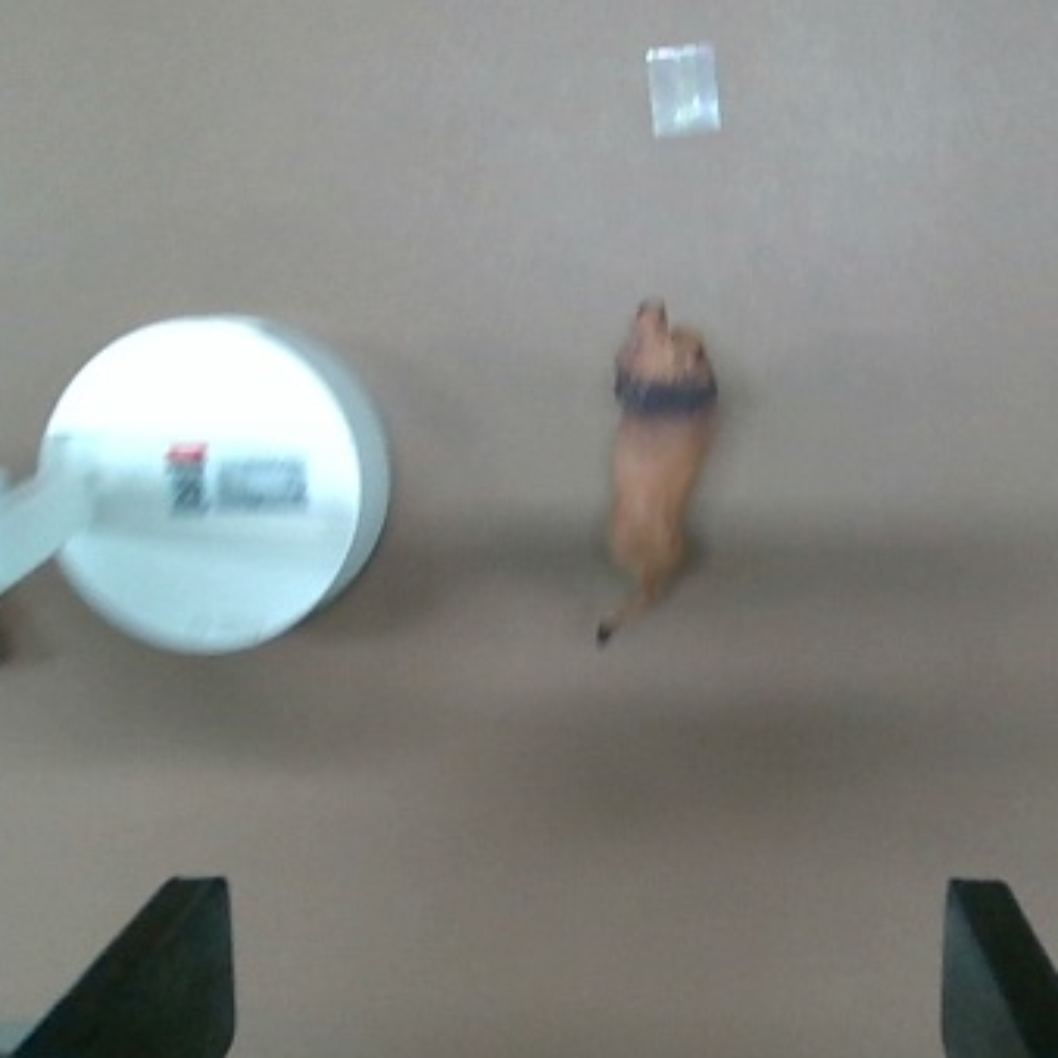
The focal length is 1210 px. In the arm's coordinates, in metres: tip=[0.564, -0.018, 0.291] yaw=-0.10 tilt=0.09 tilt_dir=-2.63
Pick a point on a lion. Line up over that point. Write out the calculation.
Lion: at (660, 472)
Going straight down, the gripper lands at: (701, 507)
Gap right in the image ≈ -0.011 m
Gap up in the image ≈ 0.021 m
Image right, in the arm's axes = (cos(yaw), sin(yaw)) = (cos(-0.10), sin(-0.10)) = (0.995, -0.100)
Image up, in the arm's axes = (-sin(yaw), cos(yaw)) = (0.100, 0.995)
Move = gap right × image right + gap up × image up = -0.011 × (0.995, -0.100) + 0.021 × (0.100, 0.995) = (-0.009, 0.022) m
Goal = tip + move = (0.564, -0.018) + (-0.009, 0.022) = (0.555, 0.004) m
Distance to move = √((-0.009)² + 0.022²) = 0.024 m
Lined up before the move (within 0.02 m)? 0.024 ≥ 0.02, so no
